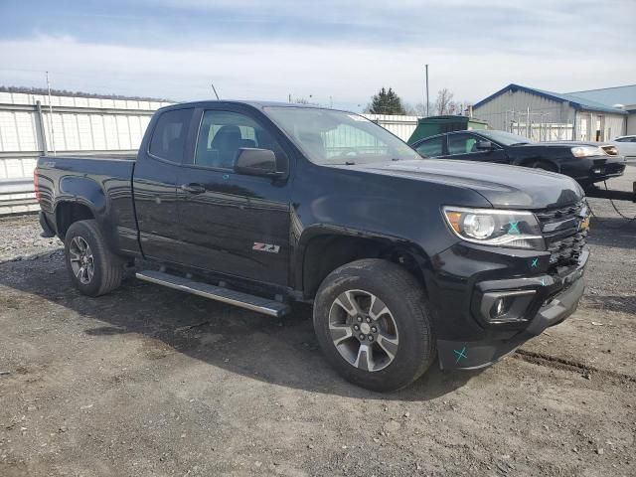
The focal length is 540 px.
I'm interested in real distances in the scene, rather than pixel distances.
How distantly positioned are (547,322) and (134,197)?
3.67 metres

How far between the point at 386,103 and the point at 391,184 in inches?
1836

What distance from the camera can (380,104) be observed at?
158 ft

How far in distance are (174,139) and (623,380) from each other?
13.2ft

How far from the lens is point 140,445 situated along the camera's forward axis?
302 cm

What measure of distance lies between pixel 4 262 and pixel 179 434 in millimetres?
5576

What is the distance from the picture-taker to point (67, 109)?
13.8 metres

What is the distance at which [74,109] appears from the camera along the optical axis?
1385cm

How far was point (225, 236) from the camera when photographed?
433 cm

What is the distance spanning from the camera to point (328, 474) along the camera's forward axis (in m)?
2.74

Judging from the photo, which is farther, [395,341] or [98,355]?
[98,355]

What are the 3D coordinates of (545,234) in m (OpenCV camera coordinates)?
(1.37, -0.03, 3.27)

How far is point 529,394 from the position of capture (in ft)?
11.5

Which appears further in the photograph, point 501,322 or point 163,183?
point 163,183

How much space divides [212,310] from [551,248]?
10.6 feet

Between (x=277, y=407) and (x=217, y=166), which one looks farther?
(x=217, y=166)

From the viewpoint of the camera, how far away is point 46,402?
3.55 m

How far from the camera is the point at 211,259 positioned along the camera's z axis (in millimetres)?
4496

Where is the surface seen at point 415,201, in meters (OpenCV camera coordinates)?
(0.60, -0.23, 3.30)

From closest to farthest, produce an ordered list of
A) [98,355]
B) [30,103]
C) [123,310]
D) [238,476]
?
[238,476]
[98,355]
[123,310]
[30,103]

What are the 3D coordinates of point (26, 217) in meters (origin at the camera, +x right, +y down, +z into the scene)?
(-6.14, -0.45, 11.40)

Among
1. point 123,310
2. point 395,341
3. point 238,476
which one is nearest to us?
point 238,476

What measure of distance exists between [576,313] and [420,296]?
233cm
